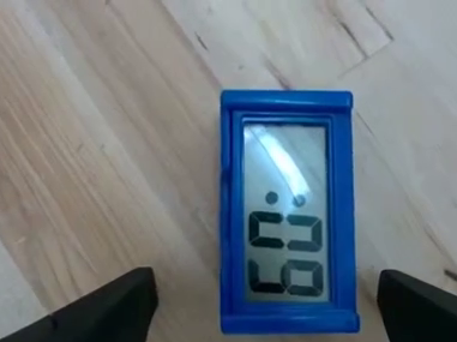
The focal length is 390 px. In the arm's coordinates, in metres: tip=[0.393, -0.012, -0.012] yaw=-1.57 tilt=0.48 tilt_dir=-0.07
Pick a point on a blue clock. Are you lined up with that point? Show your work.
Blue clock: pixel (287, 210)
Spot straight below the gripper: (268, 285)
Gap right in the image ≈ 0.002 m
Gap up in the image ≈ 0.018 m
Image right, in the arm's axes = (cos(yaw), sin(yaw)) = (cos(-1.57), sin(-1.57)) = (0.001, -1.000)
Image up, in the arm's axes = (-sin(yaw), cos(yaw)) = (1.000, 0.001)
Move = gap right * image right + gap up * image up = 0.002 * (0.001, -1.000) + 0.018 * (1.000, 0.001) = (0.018, -0.002) m
Target = tip + move = (0.393, -0.012) + (0.018, -0.002) = (0.411, -0.014) m
Distance to move = sqrt(0.018^2 + (-0.002)^2) = 0.018 m
Lined up (within 0.02 m)? 0.018 < 0.02, so yes
